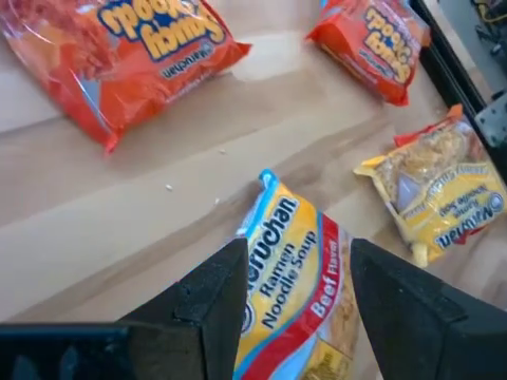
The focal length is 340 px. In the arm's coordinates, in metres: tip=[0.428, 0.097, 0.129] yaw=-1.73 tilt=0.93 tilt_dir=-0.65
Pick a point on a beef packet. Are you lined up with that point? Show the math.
Beef packet: pixel (302, 317)
Going straight down, the gripper lands at: (172, 300)
Error right in the image ≈ 0.070 m
Error up in the image ≈ -0.009 m
Image right, in the arm's axes = (cos(yaw), sin(yaw)) = (cos(-1.73), sin(-1.73)) = (-0.159, -0.987)
Image up, in the arm's axes = (-sin(yaw), cos(yaw)) = (0.987, -0.159)
Move = error right · image right + error up · image up = 0.070 · (-0.159, -0.987) + (-0.009) · (0.987, -0.159) = (-0.020, -0.068) m
New position = tip + move = (0.428, 0.097) + (-0.020, -0.068) = (0.408, 0.029) m
Distance to move = √((-0.020)² + (-0.068)²) = 0.071 m
Lined up (within 0.02 m)? 0.071 ≥ 0.02, so no
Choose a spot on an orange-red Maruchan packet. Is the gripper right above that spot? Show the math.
Orange-red Maruchan packet: pixel (116, 54)
Going straight down, the gripper lands at: (172, 300)
Error right in the image ≈ -0.063 m
Error up in the image ≈ 0.134 m
Image right, in the arm's axes = (cos(yaw), sin(yaw)) = (cos(-1.73), sin(-1.73)) = (-0.159, -0.987)
Image up, in the arm's axes = (-sin(yaw), cos(yaw)) = (0.987, -0.159)
Move = error right · image right + error up · image up = -0.063 · (-0.159, -0.987) + 0.134 · (0.987, -0.159) = (0.142, 0.041) m
New position = tip + move = (0.428, 0.097) + (0.142, 0.041) = (0.570, 0.138) m
Distance to move = √(0.142² + 0.041²) = 0.148 m
Lined up (within 0.02 m)? 0.148 ≥ 0.02, so no
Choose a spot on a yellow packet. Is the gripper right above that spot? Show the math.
Yellow packet: pixel (438, 184)
Going straight down, the gripper lands at: (172, 300)
Error right in the image ≈ 0.223 m
Error up in the image ≈ 0.115 m
Image right, in the arm's axes = (cos(yaw), sin(yaw)) = (cos(-1.73), sin(-1.73)) = (-0.159, -0.987)
Image up, in the arm's axes = (-sin(yaw), cos(yaw)) = (0.987, -0.159)
Move = error right · image right + error up · image up = 0.223 · (-0.159, -0.987) + 0.115 · (0.987, -0.159) = (0.078, -0.238) m
New position = tip + move = (0.428, 0.097) + (0.078, -0.238) = (0.506, -0.141) m
Distance to move = √(0.078² + (-0.238)²) = 0.250 m
Lined up (within 0.02 m)? 0.250 ≥ 0.02, so no
